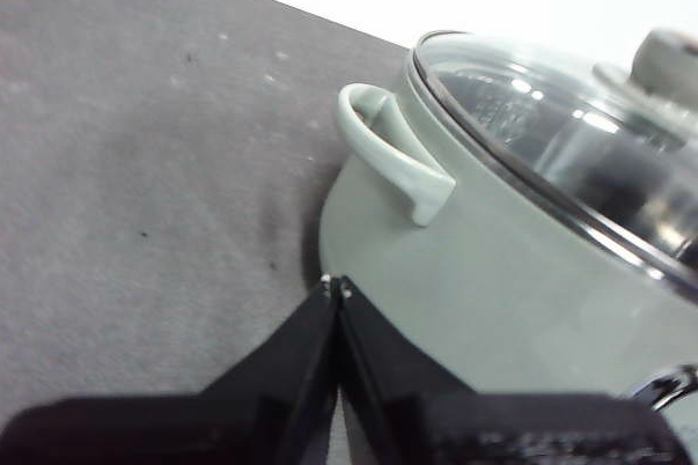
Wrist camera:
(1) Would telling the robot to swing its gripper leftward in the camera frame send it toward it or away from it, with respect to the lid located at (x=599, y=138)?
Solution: away from it
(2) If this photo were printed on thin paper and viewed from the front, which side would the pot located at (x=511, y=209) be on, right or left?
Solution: right
